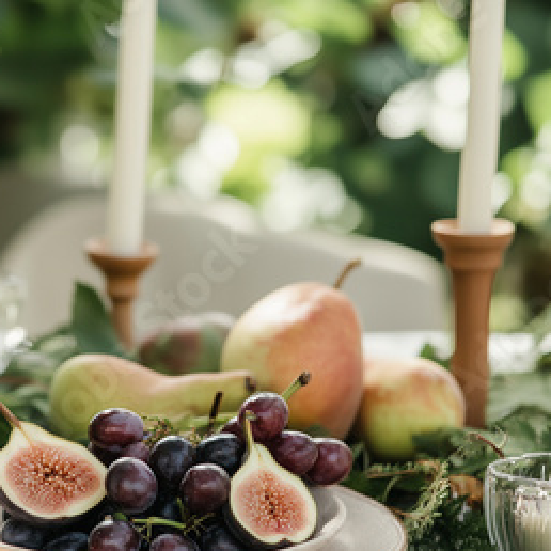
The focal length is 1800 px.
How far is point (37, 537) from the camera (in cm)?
74.0
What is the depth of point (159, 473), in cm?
74.8
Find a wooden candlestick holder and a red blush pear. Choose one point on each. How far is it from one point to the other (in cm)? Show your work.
Wooden candlestick holder: at (473, 306), depth ~ 91.8 cm
Red blush pear: at (304, 349), depth ~ 87.5 cm
Offset in the image plane ~ 9.2 cm
Depth offset = 91.8 - 87.5 = 4.3 cm
Total distance = sqrt(offset in the image plane**2 + depth offset**2) = sqrt(9.2**2 + 4.3**2) = 10.2 cm
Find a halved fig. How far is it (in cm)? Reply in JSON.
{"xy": [43, 473], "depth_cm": 74.9}
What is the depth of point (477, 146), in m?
0.895
